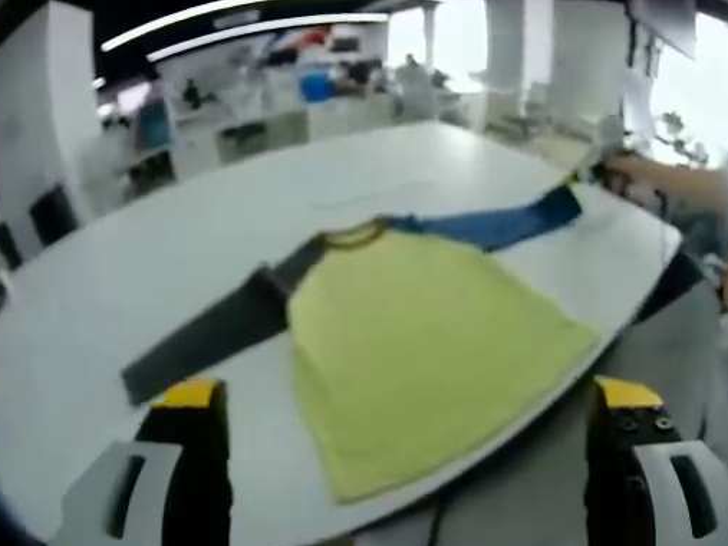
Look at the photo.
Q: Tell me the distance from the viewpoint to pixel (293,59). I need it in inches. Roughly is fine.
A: 181 inches
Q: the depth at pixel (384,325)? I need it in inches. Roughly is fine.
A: 16 inches
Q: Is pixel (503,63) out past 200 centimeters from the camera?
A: yes
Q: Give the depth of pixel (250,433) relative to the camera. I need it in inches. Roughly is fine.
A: 12 inches
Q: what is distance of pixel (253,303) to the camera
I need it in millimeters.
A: 459 millimeters
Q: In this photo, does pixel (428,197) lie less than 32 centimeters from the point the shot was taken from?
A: no
